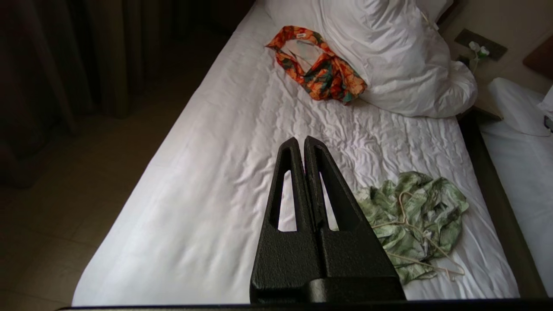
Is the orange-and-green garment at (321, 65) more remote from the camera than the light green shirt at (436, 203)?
Yep.
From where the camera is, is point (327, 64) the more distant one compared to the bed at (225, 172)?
Yep.
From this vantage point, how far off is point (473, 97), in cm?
Point (473, 97) sits about 136.9 centimetres away.
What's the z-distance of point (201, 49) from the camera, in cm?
It's roughly 206.8 centimetres from the lens.
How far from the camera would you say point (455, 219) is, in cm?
Roughly 90.9 centimetres.
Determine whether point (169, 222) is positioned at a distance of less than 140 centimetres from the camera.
Yep.
